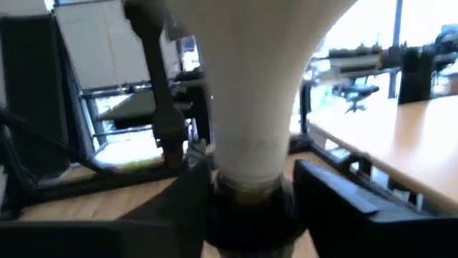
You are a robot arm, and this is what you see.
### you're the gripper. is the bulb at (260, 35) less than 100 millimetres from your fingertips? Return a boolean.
true

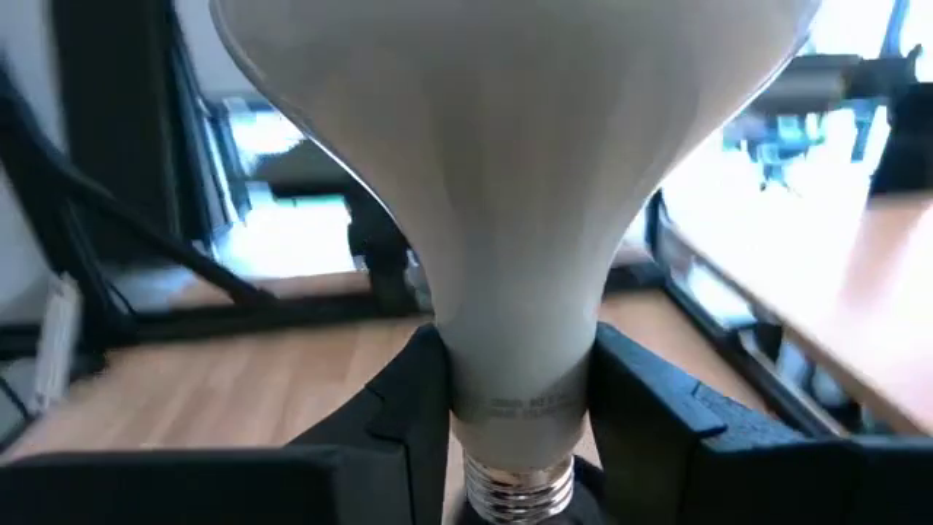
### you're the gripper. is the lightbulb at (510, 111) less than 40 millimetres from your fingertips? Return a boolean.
false

